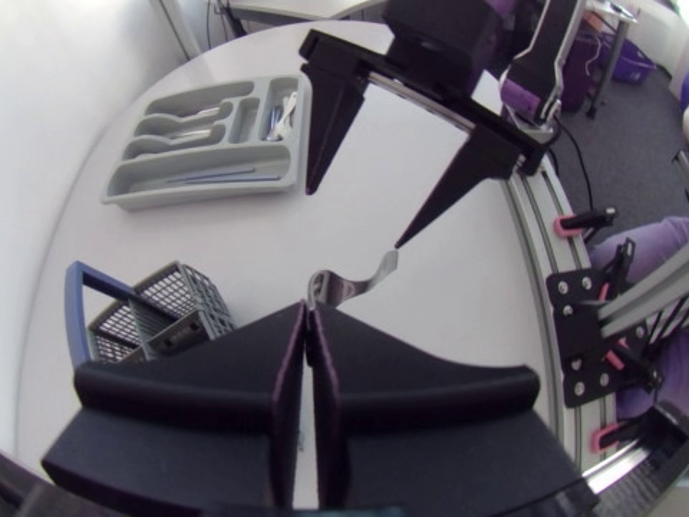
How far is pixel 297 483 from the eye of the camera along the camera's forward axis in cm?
30.3

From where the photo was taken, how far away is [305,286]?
0.407 meters

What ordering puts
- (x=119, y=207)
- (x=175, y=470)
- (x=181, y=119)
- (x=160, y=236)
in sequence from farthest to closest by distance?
(x=181, y=119) > (x=119, y=207) > (x=160, y=236) > (x=175, y=470)

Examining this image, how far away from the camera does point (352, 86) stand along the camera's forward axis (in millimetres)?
168

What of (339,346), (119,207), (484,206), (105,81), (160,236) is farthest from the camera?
(105,81)

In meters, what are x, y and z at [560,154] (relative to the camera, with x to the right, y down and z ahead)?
(1.139, -0.504, 1.357)

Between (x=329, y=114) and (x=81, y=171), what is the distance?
795 millimetres

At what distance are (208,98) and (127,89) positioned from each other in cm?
47.6

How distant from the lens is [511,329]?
0.354 meters

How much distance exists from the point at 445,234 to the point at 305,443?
0.309 meters

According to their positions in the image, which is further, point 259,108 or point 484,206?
point 259,108

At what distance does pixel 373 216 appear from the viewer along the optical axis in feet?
1.445

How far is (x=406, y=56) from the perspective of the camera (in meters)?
0.144

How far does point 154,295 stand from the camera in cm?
32.0

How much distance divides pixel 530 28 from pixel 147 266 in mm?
2150

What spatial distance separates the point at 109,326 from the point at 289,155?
1.167ft

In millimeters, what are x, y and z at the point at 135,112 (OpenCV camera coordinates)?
(-536, -375, 655)

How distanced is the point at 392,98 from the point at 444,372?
1.931 feet

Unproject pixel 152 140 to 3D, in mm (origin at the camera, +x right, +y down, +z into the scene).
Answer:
(-362, -223, 513)

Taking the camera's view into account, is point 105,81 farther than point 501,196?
Yes

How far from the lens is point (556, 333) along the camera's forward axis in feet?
1.001

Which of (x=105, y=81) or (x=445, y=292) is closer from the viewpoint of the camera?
(x=445, y=292)

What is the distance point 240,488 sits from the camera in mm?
29
